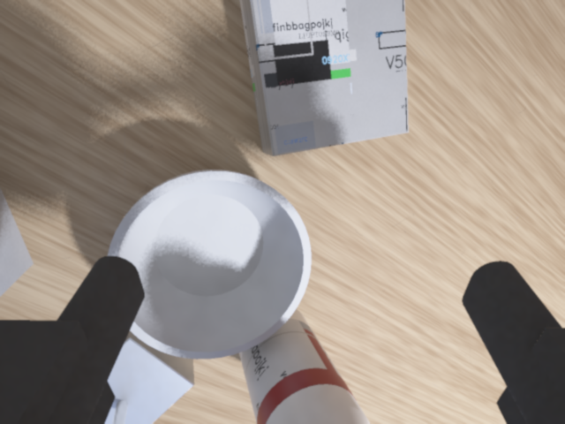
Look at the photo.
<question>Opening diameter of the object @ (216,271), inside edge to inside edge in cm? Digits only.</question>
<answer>7.7</answer>
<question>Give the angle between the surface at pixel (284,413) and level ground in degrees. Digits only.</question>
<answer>90</answer>
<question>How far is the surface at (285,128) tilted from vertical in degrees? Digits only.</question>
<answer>90</answer>
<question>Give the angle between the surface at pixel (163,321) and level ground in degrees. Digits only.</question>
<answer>73</answer>
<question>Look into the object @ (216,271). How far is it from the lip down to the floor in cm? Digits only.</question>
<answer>2.9</answer>
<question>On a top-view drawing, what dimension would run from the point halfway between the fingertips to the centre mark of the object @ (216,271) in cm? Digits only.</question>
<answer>2.6</answer>
